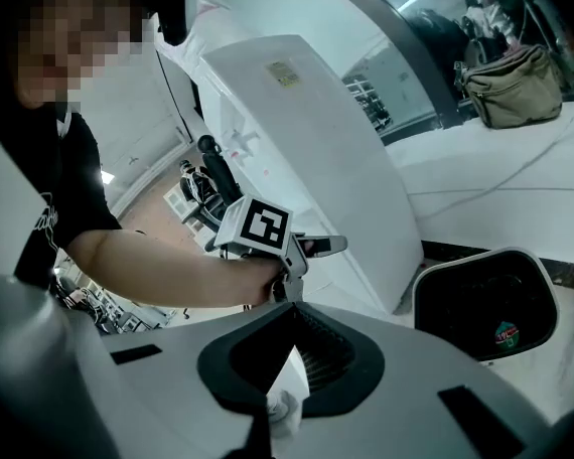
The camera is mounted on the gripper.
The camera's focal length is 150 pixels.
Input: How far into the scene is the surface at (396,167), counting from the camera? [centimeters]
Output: I'd say 35.1 centimeters.
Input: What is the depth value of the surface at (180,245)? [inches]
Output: It's 116.3 inches away.
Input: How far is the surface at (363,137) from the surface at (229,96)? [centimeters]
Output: Roughly 29.1 centimeters.
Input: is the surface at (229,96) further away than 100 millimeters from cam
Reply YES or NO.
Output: YES
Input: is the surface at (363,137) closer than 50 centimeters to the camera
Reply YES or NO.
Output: YES
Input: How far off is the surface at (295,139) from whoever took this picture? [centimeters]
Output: Estimated at 24.3 centimeters.
